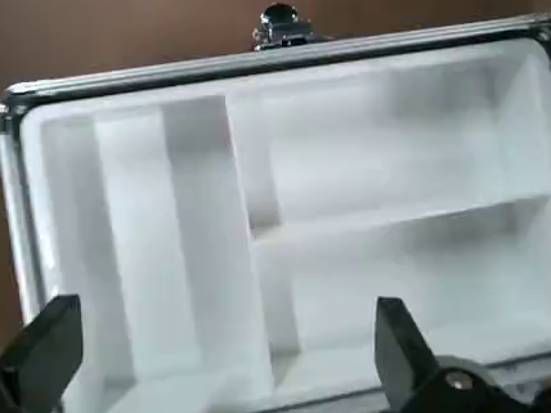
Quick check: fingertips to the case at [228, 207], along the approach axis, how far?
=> 8.5 cm
